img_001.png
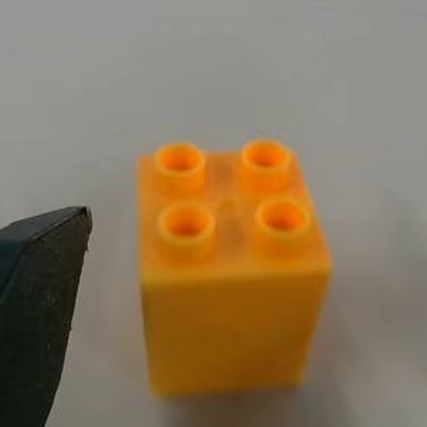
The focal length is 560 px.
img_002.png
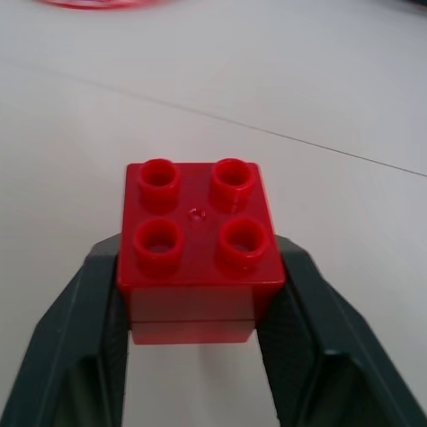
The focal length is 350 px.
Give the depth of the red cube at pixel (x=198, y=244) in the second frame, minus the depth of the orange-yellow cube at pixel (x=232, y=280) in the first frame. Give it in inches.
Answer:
-0.9in
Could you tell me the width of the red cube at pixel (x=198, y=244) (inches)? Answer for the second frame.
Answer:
around 1.3in
